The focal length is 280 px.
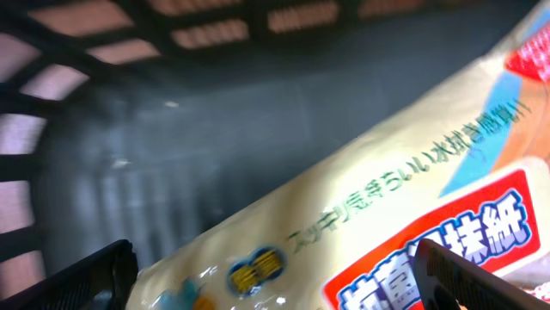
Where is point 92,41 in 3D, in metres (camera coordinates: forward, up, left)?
(0.096, 0.040, 0.064)

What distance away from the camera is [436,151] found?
101mm

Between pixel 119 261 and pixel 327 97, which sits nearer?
pixel 119 261

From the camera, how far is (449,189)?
100 mm

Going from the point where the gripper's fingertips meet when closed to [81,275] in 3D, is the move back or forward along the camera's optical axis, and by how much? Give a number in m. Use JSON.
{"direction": "back", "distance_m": 0.025}

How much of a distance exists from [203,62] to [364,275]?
0.356ft

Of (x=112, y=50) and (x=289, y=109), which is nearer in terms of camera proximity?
(x=112, y=50)

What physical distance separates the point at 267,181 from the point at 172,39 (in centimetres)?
7.3

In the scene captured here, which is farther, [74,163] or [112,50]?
[74,163]

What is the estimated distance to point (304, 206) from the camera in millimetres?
95

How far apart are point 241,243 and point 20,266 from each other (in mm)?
94

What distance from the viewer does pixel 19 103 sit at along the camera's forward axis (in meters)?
0.102

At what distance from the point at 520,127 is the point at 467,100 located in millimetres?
21

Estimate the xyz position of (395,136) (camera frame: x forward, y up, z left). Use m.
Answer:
(0.104, 0.007, -0.045)

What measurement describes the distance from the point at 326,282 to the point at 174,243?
77mm

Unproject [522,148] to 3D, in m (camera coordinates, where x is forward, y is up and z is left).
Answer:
(0.103, 0.003, -0.092)

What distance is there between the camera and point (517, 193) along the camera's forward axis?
4.01 inches

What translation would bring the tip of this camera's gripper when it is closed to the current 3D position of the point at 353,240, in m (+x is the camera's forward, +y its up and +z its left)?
(0.001, 0.004, -0.028)

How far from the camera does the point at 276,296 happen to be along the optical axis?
3.49 inches

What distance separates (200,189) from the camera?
5.30 inches

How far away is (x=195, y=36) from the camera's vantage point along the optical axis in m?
0.106

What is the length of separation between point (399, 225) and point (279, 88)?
0.260ft

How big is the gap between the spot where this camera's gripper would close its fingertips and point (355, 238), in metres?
0.029

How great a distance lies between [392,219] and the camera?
98 millimetres

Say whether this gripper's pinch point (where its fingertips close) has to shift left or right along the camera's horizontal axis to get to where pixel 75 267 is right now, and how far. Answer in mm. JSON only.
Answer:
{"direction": "left", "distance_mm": 52}
